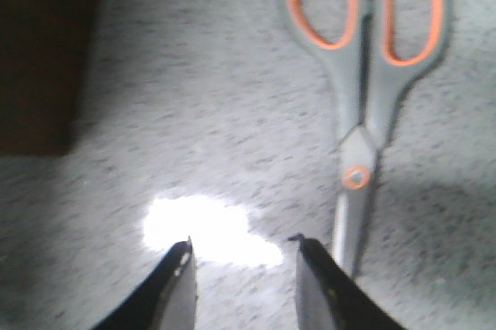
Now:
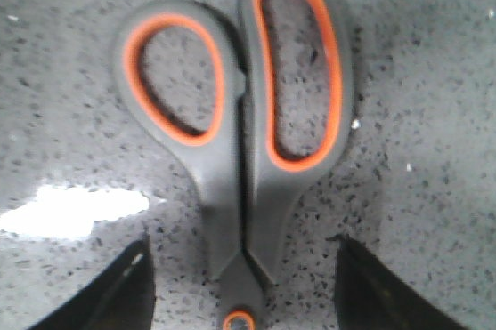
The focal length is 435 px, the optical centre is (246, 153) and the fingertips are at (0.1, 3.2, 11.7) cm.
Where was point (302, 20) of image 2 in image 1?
out of view
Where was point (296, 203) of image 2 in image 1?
[402, 89]
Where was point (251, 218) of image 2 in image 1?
[368, 100]
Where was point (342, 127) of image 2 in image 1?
[439, 36]
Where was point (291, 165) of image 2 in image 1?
[399, 62]
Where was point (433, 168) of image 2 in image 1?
out of view
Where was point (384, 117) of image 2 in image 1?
[474, 33]
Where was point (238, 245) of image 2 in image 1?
[357, 119]
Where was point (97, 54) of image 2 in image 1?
out of view
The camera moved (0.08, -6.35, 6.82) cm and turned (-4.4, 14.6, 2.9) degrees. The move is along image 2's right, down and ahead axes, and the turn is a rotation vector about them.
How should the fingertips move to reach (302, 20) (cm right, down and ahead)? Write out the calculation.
In image 1: out of view, so can't triangulate
Depth: about 14.7 cm
Right of the camera = (x - centre x) * depth / focal length = (302 - 246) * 14.7 / 435 = 1.9 cm
Down from the camera = (y - centre y) * depth / focal length = (20 - 153) * 14.7 / 435 = -4.5 cm
Offset = (right, down, depth) - fingertips = (1.9, -4.5, 14.7) - (0.1, 3.2, 11.7) = (1.8, -7.7, 3.0) cm
Is that point where the fingertips would close? no
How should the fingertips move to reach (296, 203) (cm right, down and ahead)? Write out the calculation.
In image 1: (402, 89)
Lens distortion: small
With the camera's turn undone = (402, 89) rotated by (4.4, -14.6, -2.9) degrees = (282, 54)
Disparity in y = 54 - 203 = -149 px
Pixels from centre = 54 - 153 = -99 px
Depth = (focal length * move down - pixels from centre * move ahead) / disparity = (435 * (-6.35) - (-99) * 6.82) / (-149) = (-2762.25 - (-675.18)) / (-149) = -2087.07 / (-149) = 14.0 cm
Right of the camera = (x - centre x) * depth / focal length = (296 - 246) * 14.0 / 435 = 1.6 cm
Down from the camera = (y - centre y) * depth / focal length = (203 - 153) * 14.0 / 435 = 1.6 cm
Offset = (right, down, depth) - fingertips = (1.6, 1.6, 14.0) - (0.1, 3.2, 11.7) = (1.5, -1.6, 2.3) cm
Is that point where the fingertips would close? no
